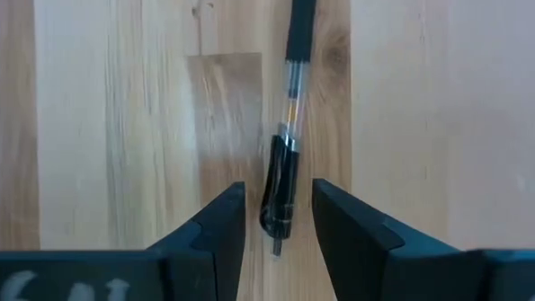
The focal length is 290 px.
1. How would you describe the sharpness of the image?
Somewhat soft and slightly blurry.
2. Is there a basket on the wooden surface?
No, there is no basket.
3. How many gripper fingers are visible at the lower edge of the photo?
Two gripper fingers are visible.
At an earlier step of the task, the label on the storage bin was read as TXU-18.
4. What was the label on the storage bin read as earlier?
The label on the storage bin was read as TXU-18.
5. What's the range from the camera to the pen at (285, 146) (cm)? No need to be exact. Leave out the unit.
14
